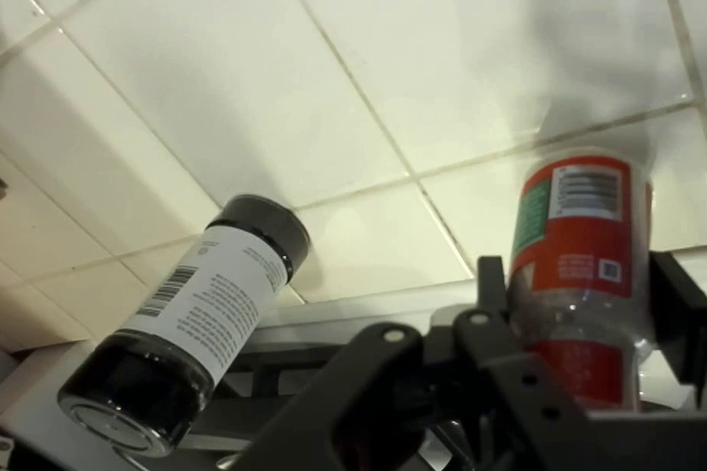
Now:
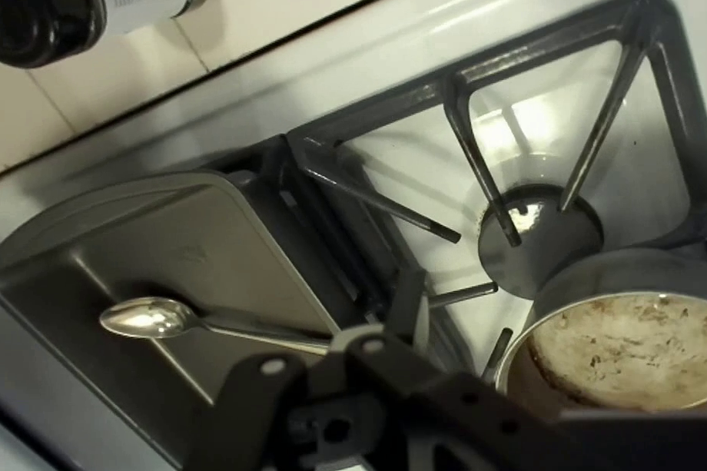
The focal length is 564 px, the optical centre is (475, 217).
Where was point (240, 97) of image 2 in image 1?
[340, 318]
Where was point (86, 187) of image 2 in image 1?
hidden
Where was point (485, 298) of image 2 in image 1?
hidden
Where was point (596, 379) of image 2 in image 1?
out of view
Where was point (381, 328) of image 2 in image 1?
on the gripper
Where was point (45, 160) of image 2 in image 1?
hidden
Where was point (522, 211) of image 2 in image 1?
hidden
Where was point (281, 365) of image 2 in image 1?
on the gripper
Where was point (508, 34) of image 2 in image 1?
hidden
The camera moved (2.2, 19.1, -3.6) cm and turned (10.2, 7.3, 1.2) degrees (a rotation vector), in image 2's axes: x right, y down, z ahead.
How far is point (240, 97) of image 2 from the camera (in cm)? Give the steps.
In image 1: (340, 318)
Lens distortion: small
With the camera's turn undone = (340, 318) rotated by (-10.2, -7.3, -1.2) degrees = (255, 437)
Shift in y = 437 - 97 = 340 px
Pixels from centre = 437 - 217 = 220 px
Depth = (focal length × move down - pixels from centre × move ahead) / shift = (564 × 19.1 - 220 × (-3.6)) / 340 = (10772.4 - (-792)) / 340 = 11564.4 / 340 = 34.0 cm
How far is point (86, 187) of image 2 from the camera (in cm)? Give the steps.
In image 1: hidden, so can't triangulate
Depth ≈ 39.5 cm
